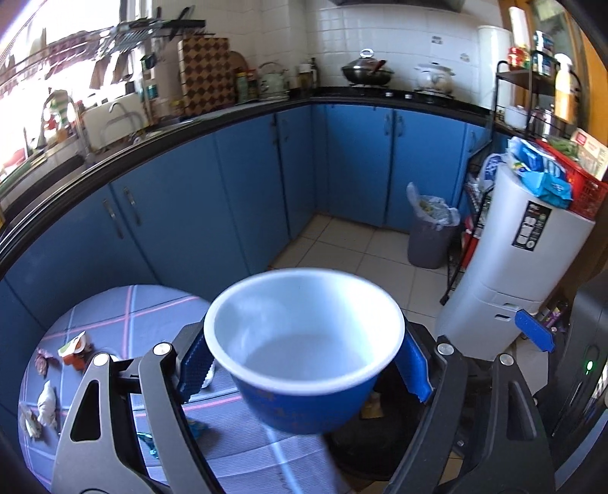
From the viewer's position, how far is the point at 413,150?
1.037 metres

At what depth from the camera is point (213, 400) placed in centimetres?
19.7

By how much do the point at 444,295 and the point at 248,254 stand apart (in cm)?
91.1

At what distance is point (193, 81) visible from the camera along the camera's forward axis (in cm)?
83.6

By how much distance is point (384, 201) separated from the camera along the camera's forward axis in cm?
128.8

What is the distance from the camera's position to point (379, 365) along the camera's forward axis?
7.4 cm

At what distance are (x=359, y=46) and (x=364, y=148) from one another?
2.916ft

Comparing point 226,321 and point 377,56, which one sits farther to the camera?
point 377,56

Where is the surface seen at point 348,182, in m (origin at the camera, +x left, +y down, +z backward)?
(-0.266, -0.365, -1.328)

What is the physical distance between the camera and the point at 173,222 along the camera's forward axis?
0.620m

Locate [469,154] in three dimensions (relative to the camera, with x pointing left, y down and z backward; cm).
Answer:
(-81.6, -44.6, -88.0)

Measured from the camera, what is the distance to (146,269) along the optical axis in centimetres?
56.2

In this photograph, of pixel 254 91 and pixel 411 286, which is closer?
pixel 411 286

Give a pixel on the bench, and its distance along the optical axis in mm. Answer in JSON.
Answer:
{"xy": [114, 315], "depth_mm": 278}

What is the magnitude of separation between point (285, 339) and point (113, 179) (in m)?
0.577

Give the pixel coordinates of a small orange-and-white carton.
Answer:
(74, 350)

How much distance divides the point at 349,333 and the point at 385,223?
135.5 cm

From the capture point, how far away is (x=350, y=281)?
0.122 metres

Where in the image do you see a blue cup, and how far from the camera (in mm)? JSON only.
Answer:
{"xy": [304, 353], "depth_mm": 119}

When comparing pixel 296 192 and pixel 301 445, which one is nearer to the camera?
pixel 301 445
